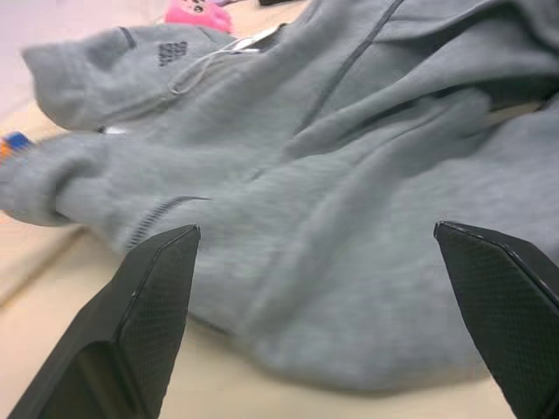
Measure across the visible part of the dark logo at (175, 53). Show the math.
Physical size ≈ 2.5 cm
Edge pixels: (159, 55), (186, 52)
Apparent size = √((186 − 159)² + (55 − 52)²) = 27 px
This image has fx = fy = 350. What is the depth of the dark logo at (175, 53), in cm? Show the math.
Distance from the camera = focal length × physical size ÷ apparent size = 350 × 2.5 ÷ 27 = 32.4 cm
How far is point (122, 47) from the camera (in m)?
0.315
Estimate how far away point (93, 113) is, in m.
0.288
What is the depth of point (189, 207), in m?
0.162
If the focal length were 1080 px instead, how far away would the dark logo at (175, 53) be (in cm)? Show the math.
Distance from the camera = focal length × physical size ÷ apparent size = 1080 × 2.5 ÷ 27 = 100.0 cm
